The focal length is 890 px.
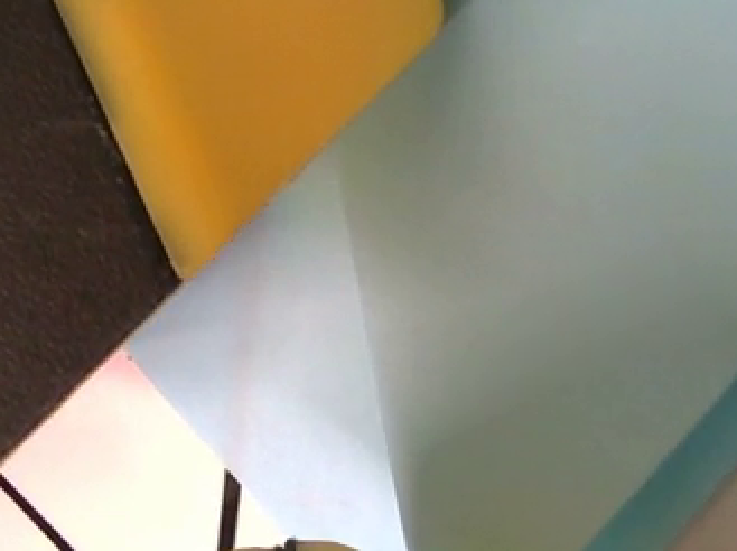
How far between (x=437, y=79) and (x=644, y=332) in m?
0.034

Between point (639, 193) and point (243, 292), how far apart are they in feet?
0.196

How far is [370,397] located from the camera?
0.369ft

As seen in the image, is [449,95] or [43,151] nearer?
[43,151]

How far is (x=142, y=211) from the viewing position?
62 mm

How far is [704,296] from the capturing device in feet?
0.271

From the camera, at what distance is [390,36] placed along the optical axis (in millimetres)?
80

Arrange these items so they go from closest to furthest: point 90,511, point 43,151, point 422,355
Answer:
point 43,151
point 422,355
point 90,511

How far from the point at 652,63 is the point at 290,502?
7.8 centimetres

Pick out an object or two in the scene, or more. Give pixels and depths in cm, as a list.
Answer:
- sheet (628, 171): 8.5 cm

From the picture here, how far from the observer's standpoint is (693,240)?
0.082 meters

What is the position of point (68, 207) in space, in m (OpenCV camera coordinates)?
(-0.021, -0.005, 0.061)

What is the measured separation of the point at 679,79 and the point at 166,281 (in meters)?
0.048

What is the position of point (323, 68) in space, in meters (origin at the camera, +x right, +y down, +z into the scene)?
(-0.004, -0.017, 0.072)

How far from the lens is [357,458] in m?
0.116

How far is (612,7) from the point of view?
0.083 metres

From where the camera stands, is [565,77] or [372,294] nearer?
[565,77]

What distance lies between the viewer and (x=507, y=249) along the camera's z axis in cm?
9.5
